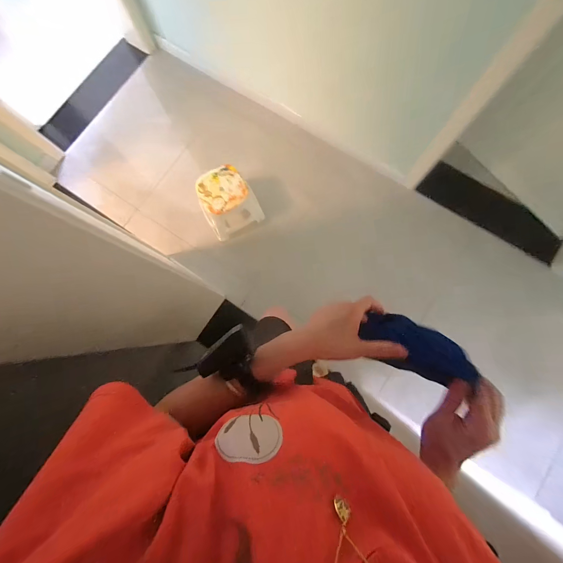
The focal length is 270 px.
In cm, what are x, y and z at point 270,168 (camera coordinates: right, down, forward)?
(-8.1, -80.6, 194.4)

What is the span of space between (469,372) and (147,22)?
2.431 metres

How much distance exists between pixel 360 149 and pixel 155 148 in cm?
142.6

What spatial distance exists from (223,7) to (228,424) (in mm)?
2245

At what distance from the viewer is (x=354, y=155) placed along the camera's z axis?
74.93 inches

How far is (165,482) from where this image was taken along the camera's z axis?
160 millimetres

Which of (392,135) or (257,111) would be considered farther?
(257,111)

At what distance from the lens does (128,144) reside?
6.103ft

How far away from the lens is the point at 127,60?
6.486ft

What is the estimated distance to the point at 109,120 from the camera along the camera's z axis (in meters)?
1.766

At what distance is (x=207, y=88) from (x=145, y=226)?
1.046m

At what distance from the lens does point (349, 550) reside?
0.157 meters

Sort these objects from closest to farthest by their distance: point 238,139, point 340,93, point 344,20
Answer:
point 344,20 → point 340,93 → point 238,139

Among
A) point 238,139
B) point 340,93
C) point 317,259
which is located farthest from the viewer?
point 317,259

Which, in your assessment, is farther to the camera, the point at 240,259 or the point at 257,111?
the point at 257,111

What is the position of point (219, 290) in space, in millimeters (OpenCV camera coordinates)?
(-358, 54, 1567)

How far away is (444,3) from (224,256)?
1.448 meters

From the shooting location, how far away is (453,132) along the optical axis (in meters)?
1.299

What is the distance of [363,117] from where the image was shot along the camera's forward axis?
167.2 centimetres

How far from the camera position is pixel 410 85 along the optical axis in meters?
1.352

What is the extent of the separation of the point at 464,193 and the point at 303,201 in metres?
1.097

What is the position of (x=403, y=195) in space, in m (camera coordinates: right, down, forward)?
(0.817, -0.576, 1.816)

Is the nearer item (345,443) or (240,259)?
(345,443)
